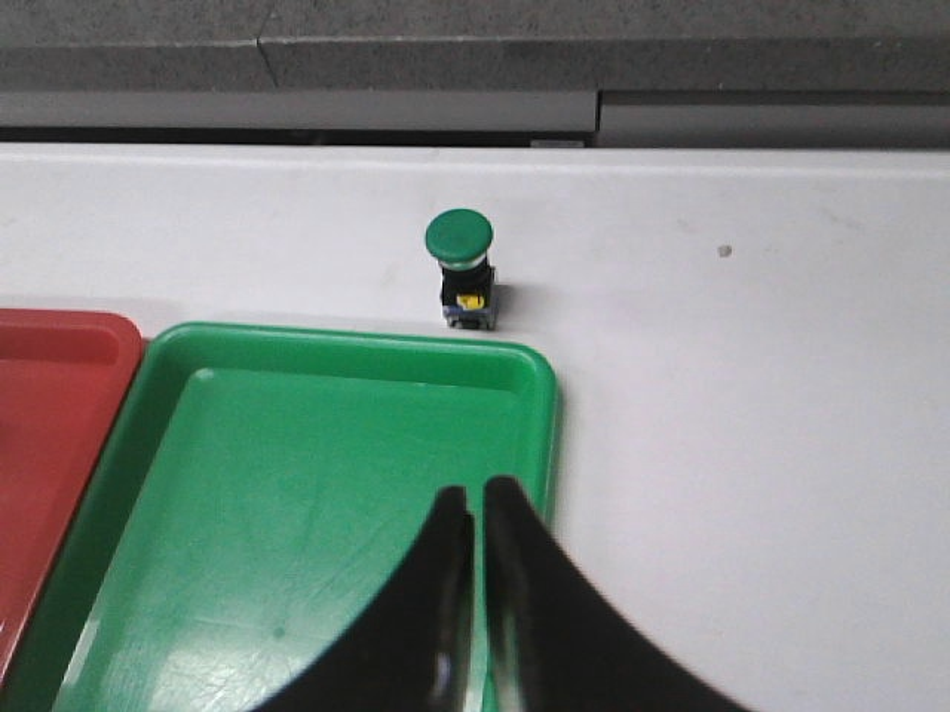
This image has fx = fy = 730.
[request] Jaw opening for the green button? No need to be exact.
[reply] Close to 4cm.
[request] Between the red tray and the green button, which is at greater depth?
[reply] The red tray.
